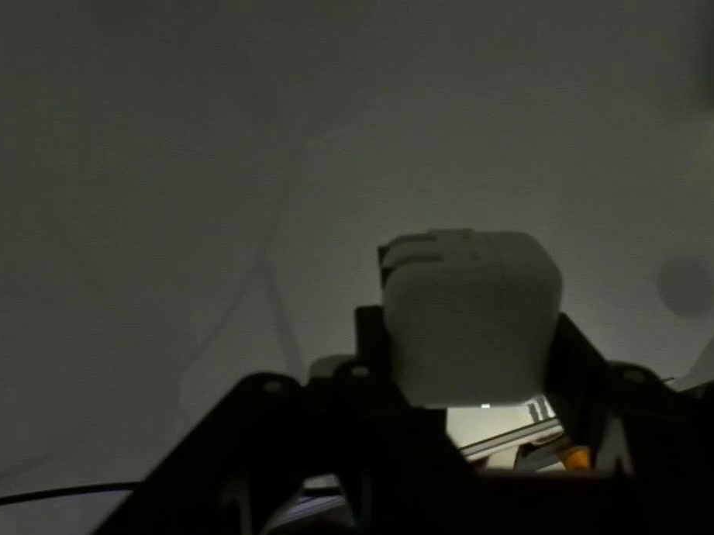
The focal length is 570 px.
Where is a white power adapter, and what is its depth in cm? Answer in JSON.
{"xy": [472, 284], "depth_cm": 13.9}
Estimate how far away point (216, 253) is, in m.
0.209
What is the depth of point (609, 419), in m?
0.114
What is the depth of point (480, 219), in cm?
24.6
